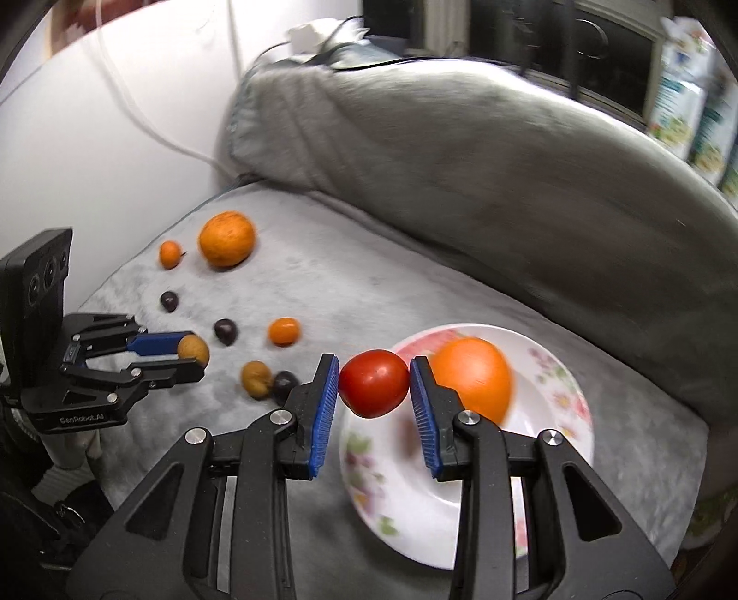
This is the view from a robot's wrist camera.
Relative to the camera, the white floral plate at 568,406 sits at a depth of 16.3 cm.
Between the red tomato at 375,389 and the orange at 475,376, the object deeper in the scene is the orange.
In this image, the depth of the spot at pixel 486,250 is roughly 24.9 cm.
